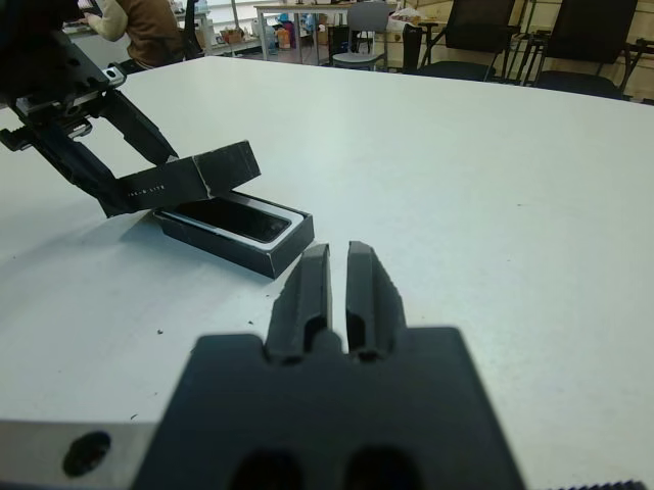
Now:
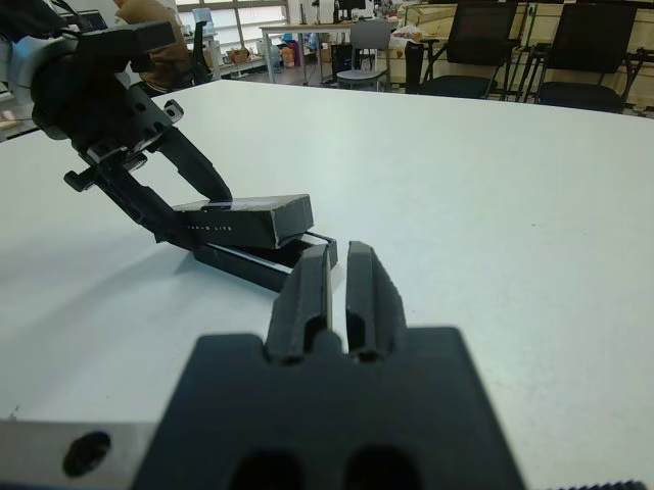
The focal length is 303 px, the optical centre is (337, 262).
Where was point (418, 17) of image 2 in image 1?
[417, 0]
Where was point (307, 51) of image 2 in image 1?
[303, 33]
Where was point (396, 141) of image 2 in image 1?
[390, 120]
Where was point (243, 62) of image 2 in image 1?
[237, 43]
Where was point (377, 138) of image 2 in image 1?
[370, 117]
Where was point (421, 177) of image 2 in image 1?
[414, 156]
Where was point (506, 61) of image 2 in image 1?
[505, 48]
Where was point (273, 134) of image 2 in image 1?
[261, 110]
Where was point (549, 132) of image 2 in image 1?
[547, 115]
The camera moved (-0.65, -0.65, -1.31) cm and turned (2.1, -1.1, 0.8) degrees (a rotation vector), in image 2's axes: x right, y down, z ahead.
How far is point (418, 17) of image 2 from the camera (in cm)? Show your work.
Match in image 1: (417, 0)
Lens distortion: small
Without the rotation = (417, 0) rotated by (-2.1, 1.1, -0.8) degrees = (417, 16)
Shift in x = 417 - 418 = -1 px, too small to triangulate
Estimated depth ~ 209.8 cm
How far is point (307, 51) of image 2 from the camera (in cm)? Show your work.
Match in image 1: (303, 33)
Lens distortion: small
Without the rotation = (303, 33) rotated by (-2.1, 1.1, -0.8) degrees = (307, 51)
Shift in x = 307 - 307 = 0 px, too small to triangulate
Estimated depth ~ 343.7 cm
